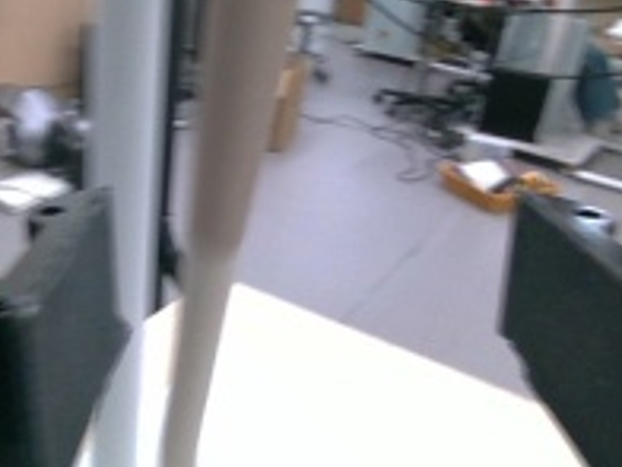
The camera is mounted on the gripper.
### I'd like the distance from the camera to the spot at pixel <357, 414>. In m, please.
0.59m

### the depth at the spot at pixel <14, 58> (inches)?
112in

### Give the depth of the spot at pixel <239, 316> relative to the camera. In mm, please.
718mm

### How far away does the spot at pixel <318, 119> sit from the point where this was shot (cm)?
373cm

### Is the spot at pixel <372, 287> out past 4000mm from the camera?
No

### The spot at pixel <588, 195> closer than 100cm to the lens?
No

